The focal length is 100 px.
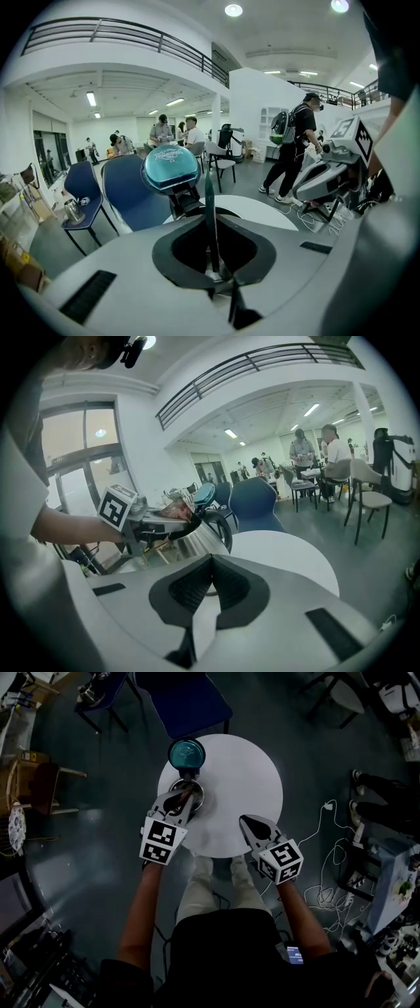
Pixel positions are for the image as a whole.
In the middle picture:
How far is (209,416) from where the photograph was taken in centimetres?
206.2

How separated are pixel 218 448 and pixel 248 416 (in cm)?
333.7

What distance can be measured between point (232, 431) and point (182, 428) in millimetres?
1891

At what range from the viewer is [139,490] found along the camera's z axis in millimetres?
2285

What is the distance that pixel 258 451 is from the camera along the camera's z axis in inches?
216.49

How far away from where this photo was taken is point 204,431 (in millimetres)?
3323

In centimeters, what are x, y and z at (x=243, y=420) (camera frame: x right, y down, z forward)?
(123.4, -322.2, 301.0)

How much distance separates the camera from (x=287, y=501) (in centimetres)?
209.1

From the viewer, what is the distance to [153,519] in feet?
0.647

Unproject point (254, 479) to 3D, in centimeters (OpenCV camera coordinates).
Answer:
(44.0, -26.0, 95.4)

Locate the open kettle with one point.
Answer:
(197,543)

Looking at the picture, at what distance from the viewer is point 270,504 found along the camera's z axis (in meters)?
0.889

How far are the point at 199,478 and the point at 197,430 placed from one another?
78.69 inches

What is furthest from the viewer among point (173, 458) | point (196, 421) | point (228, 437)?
point (228, 437)

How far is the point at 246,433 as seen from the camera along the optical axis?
4455 mm

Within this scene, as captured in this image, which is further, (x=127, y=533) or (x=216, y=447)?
(x=216, y=447)

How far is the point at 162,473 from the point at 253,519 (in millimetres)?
2909

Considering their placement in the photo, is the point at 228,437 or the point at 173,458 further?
the point at 228,437
